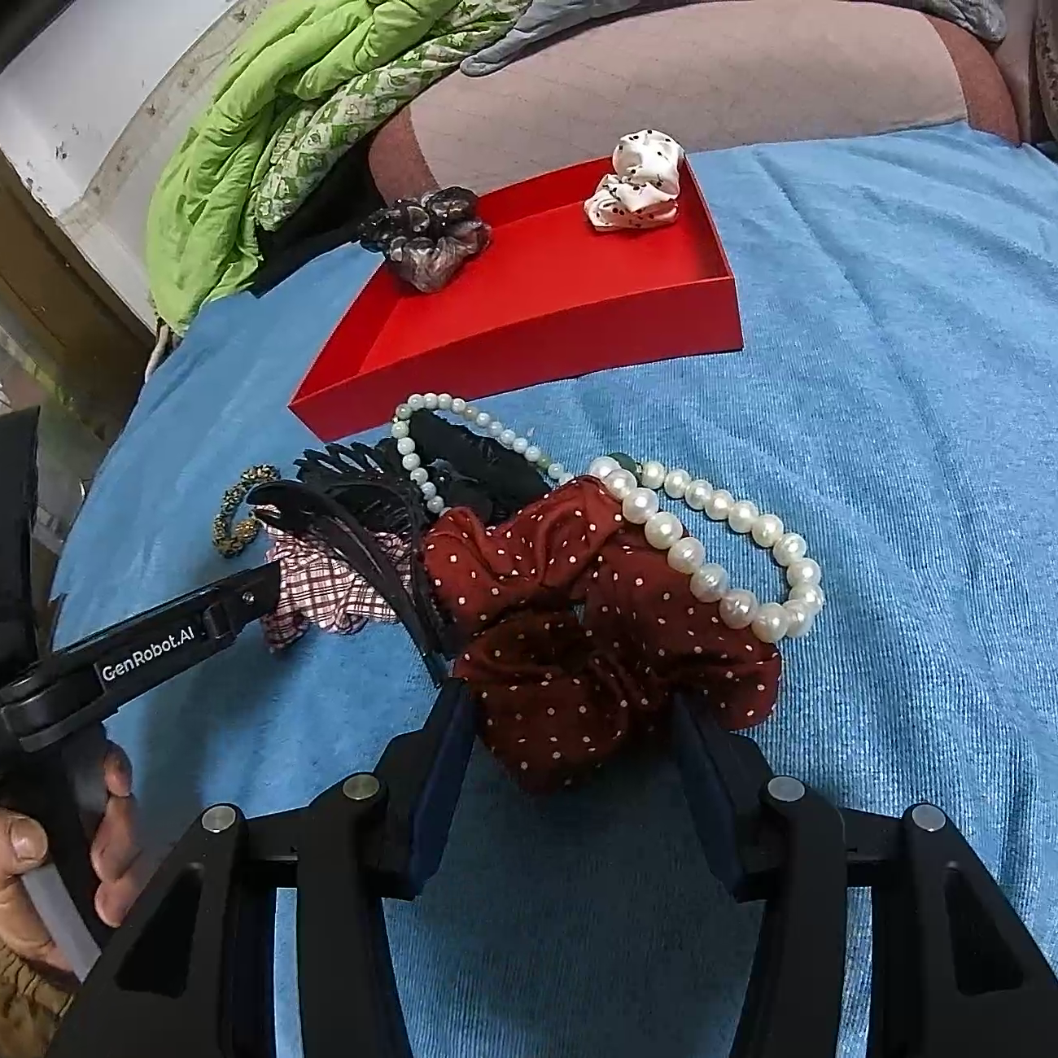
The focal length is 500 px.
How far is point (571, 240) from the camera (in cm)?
28.9
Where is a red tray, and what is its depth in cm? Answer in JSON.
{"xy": [621, 299], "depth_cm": 17.6}
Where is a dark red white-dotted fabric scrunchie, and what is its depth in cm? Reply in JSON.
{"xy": [567, 684], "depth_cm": 11.7}
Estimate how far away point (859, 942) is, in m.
0.075
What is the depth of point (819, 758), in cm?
10.4
